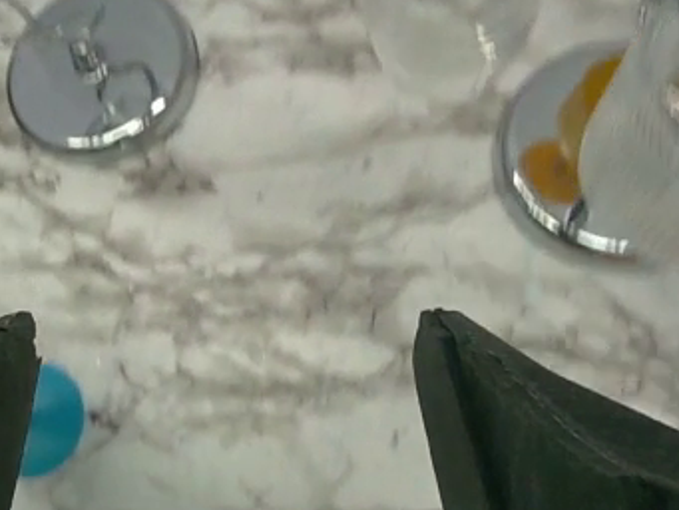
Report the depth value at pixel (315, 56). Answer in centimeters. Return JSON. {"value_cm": 55.2}
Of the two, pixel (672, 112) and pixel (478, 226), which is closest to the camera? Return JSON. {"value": "pixel (672, 112)"}
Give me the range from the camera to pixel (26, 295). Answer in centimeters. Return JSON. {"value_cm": 53.1}
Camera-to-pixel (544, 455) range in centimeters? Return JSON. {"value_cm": 9.4}
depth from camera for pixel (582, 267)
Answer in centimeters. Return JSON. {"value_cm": 48.9}
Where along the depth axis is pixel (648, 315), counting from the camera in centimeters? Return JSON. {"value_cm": 47.7}
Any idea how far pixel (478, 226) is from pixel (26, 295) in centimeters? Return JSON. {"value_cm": 31.2}
